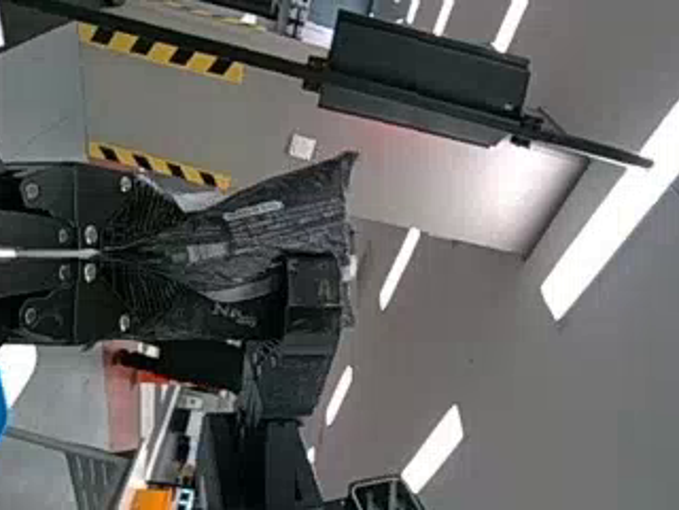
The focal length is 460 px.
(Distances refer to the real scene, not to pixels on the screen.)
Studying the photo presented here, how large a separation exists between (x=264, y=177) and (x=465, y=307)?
1911mm

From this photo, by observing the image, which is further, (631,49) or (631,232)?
(631,49)

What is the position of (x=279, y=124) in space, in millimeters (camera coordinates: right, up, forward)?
(-320, 688, 2405)

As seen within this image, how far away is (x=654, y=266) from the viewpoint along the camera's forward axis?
1.99 meters

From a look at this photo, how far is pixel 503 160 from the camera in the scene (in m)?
2.51

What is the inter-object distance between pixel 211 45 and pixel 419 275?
344.5cm

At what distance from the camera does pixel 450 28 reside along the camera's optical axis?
5423mm

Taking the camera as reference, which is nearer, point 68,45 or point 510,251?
point 68,45

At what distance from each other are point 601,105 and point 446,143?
3.034 ft

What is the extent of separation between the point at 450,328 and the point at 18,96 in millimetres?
3166

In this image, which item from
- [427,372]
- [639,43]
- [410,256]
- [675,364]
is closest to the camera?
[675,364]

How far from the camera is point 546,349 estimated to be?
257.0cm

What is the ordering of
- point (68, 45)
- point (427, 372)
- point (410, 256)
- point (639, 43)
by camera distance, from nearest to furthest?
1. point (68, 45)
2. point (639, 43)
3. point (427, 372)
4. point (410, 256)

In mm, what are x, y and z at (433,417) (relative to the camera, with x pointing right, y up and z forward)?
(750, -1299, 3690)

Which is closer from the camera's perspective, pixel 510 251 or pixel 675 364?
pixel 675 364

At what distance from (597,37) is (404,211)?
1564mm

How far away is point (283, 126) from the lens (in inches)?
94.87

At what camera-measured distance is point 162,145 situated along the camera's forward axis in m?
2.48

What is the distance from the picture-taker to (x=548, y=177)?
256.8cm

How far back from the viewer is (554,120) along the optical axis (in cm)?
300.1

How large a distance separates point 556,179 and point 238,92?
1787mm

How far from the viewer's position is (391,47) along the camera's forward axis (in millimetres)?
1554

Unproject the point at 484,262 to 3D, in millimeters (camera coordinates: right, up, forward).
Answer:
(1080, -55, 3460)
